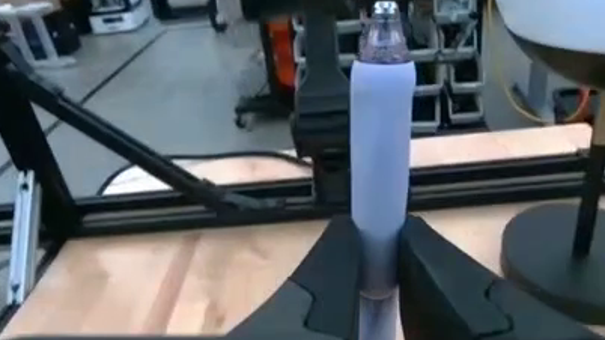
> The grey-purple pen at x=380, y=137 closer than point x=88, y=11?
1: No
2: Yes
2
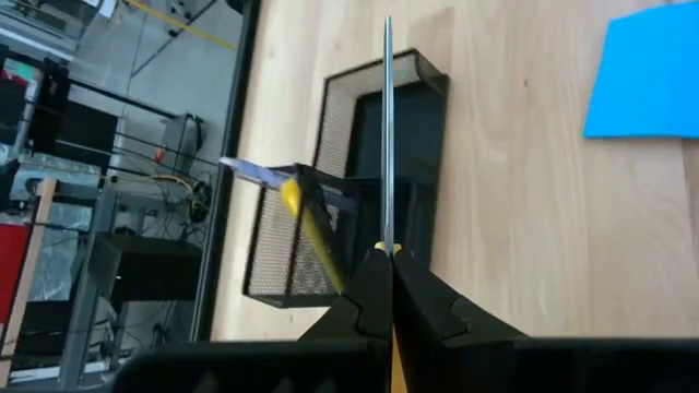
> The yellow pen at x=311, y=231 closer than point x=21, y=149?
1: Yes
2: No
1
